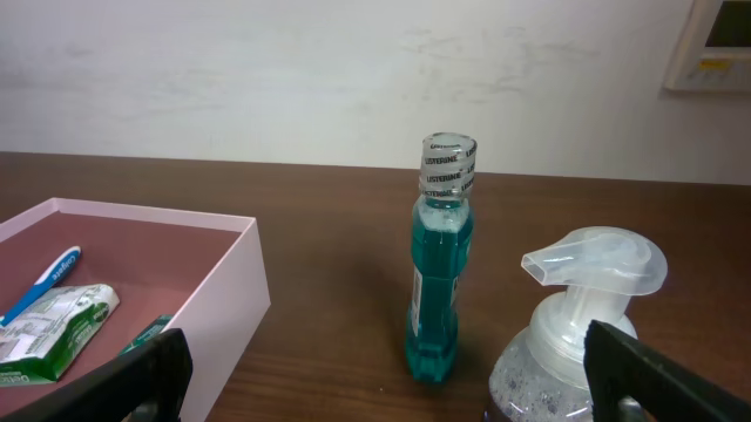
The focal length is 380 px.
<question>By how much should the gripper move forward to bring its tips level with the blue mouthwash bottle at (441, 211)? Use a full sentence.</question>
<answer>The along-axis distance from the fingertips to the blue mouthwash bottle at (441, 211) works out to 12.5 centimetres.</answer>
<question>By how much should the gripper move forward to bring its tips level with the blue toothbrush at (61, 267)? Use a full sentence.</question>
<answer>The along-axis distance from the fingertips to the blue toothbrush at (61, 267) works out to 20.9 centimetres.</answer>
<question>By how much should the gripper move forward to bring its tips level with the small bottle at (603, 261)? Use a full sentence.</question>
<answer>The along-axis distance from the fingertips to the small bottle at (603, 261) works out to 4.7 centimetres.</answer>
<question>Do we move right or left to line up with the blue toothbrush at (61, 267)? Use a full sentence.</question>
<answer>Horizontally, the blue toothbrush at (61, 267) is offset from the gripper to the left.</answer>
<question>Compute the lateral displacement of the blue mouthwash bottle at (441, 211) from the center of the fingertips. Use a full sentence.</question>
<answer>To be in line with the blue mouthwash bottle at (441, 211), the fingertips should slide 3.9 centimetres to the right.</answer>
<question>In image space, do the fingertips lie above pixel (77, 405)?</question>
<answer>Yes.</answer>
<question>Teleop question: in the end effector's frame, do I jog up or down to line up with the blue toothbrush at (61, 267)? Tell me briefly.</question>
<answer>It's down in the gripper's frame.</answer>
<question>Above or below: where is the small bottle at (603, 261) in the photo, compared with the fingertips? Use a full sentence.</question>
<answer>The small bottle at (603, 261) appears above the fingertips in the photo.</answer>
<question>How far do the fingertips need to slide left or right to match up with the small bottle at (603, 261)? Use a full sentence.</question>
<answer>I need to move sideways to line up with the small bottle at (603, 261), and the move is 8.4 centimetres to the right.</answer>
